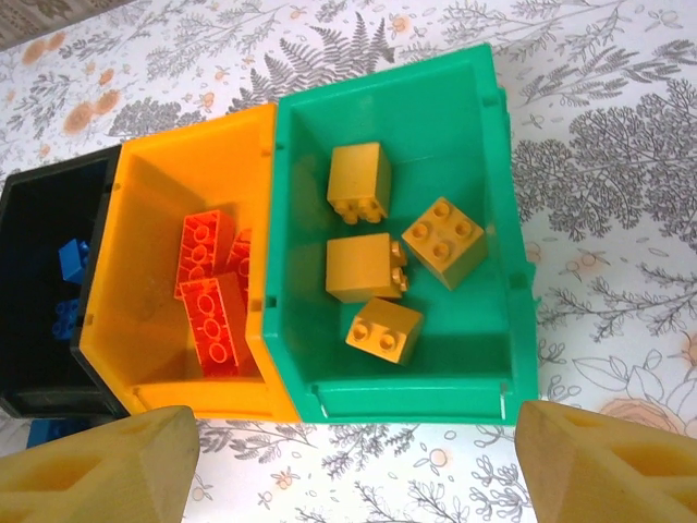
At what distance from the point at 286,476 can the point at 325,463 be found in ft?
0.088

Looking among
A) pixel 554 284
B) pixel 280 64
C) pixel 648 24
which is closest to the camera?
pixel 554 284

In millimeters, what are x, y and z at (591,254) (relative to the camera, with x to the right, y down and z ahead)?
(134, -4, 235)

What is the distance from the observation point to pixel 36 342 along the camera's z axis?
0.324m

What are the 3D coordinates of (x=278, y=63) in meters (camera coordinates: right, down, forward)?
(-0.065, -0.174, 0.373)

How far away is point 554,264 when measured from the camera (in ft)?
0.789

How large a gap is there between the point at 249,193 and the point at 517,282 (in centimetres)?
22.5

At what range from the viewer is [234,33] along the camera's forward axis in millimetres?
408

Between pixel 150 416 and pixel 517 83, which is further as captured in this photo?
pixel 517 83

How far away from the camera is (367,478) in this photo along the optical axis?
0.790 feet

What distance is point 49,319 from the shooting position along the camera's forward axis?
1.102 feet

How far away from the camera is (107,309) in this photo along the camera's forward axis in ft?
0.822

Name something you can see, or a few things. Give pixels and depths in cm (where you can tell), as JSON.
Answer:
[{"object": "orange-yellow bin", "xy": [163, 196], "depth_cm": 30.4}, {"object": "green bin", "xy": [490, 218]}]

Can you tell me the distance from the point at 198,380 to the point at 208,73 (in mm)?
296

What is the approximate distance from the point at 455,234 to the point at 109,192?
0.731 feet

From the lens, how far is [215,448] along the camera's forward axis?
28.1cm

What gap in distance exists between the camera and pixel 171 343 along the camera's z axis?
0.294m
